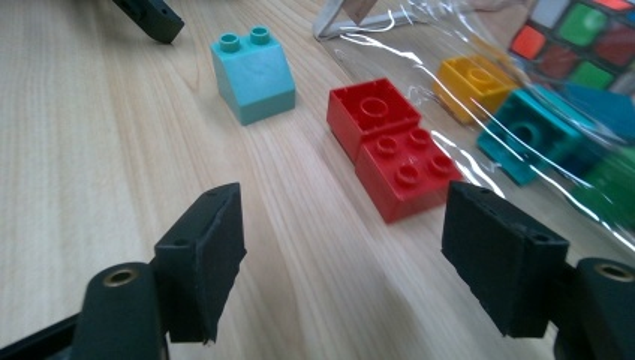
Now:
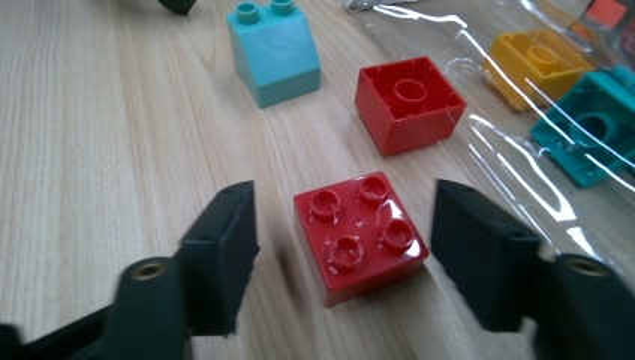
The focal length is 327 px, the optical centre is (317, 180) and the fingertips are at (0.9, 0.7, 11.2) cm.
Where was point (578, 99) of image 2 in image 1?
[509, 112]
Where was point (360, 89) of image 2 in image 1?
[331, 107]
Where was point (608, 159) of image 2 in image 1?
[537, 161]
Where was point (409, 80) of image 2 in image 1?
[372, 98]
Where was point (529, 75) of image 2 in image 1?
[471, 93]
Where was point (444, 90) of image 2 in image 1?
[402, 105]
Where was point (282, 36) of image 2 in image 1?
[260, 62]
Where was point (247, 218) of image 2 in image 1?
[231, 221]
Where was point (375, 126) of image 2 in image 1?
[345, 139]
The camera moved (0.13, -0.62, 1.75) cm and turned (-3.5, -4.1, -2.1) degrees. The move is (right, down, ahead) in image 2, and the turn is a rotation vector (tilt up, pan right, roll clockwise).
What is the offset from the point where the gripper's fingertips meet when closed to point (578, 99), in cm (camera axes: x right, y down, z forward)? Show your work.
In image 1: (509, 112)
Lens distortion: small
Corrected for the turn = (509, 112) rotated by (3.5, 4.1, 2.1) degrees = (548, 95)
Disparity in x = 548 - 578 = -30 px
Pixels from centre = 548 - 317 = 231 px
Depth = (focal length * move right - pixels from centre * move ahead) / disparity = (327 * 0.13 - 231 * 1.75) / (-30) = (42.51 - 404.25) / (-30) = -361.74 / (-30) = 12.1 cm
Right of the camera = (x - centre x) * depth / focal length = (578 - 317) * 12.1 / 327 = 9.7 cm
Down from the camera = (y - centre y) * depth / focal length = (99 - 180) * 12.1 / 327 = -3.0 cm
From the fingertips = (right, down, depth) - fingertips = (9.7, -3.0, 12.1) - (0.9, 0.7, 11.2) = (8.8, -3.7, 0.9) cm
Between the fingers? no
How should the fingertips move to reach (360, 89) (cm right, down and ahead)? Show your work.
In image 1: (331, 107)
Lens distortion: small
Corrected for the turn = (331, 107) rotated by (3.5, 4.1, 2.1) degrees = (358, 86)
Disparity in y = 86 - 89 = -3 px, too small to triangulate
Estimated depth: about 13.5 cm
Right of the camera = (x - centre x) * depth / focal length = (360 - 317) * 13.5 / 327 = 1.8 cm
Down from the camera = (y - centre y) * depth / focal length = (89 - 180) * 13.5 / 327 = -3.8 cm
From the fingertips = (right, down, depth) - fingertips = (1.8, -3.8, 13.5) - (0.9, 0.7, 11.2) = (0.9, -4.5, 2.3) cm
Between the fingers? no
